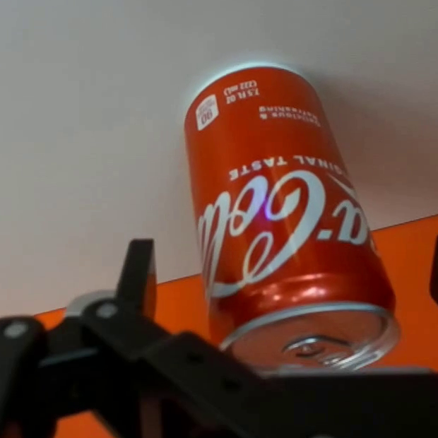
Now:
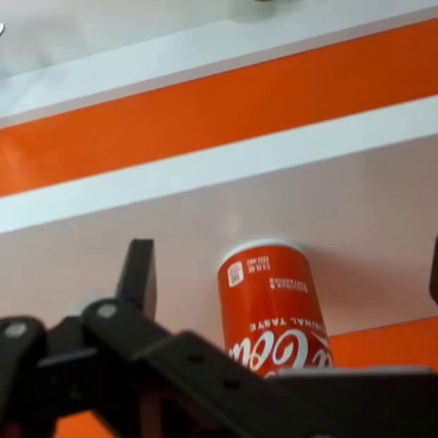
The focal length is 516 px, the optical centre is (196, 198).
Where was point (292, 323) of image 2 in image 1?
[296, 162]
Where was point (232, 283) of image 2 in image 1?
[202, 124]
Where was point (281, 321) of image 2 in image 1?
[279, 161]
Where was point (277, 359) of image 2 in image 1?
[273, 214]
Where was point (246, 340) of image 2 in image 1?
[224, 195]
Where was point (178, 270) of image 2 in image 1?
[126, 125]
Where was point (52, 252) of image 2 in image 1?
out of view
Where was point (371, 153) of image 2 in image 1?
out of view
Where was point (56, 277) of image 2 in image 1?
out of view
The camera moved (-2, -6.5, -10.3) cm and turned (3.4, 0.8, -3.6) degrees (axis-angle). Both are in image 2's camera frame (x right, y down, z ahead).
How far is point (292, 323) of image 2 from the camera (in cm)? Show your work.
In image 1: (296, 162)
Lens distortion: small
Corrected for the turn = (296, 162) rotated by (-3.4, -0.8, 3.6) degrees = (289, 199)
Disparity in y = 199 − 323 = -124 px
Pixels from centre = 199 − 198 = 1 px
Depth = (focal length × move down − pixels from centre × move ahead) ÷ disparity = (516 × (-6.5) − 1 × (-10.3)) ÷ (-124) = (-3354 − (-10.3)) ÷ (-124) = -3343.7 ÷ (-124) = 27.0 cm
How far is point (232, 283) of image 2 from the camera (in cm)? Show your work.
In image 1: (202, 124)
Lens distortion: small
Corrected for the turn = (202, 124) rotated by (-3.4, -0.8, 3.6) degrees = (198, 155)
Disparity in y = 155 − 283 = -128 px
Pixels from centre = 155 − 198 = -43 px
Depth = (focal length × move down − pixels from centre × move ahead) ÷ disparity = (516 × (-6.5) − (-43) × (-10.3)) ÷ (-128) = (-3354 − 442.9) ÷ (-128) = -3796.9 ÷ (-128) = 29.7 cm
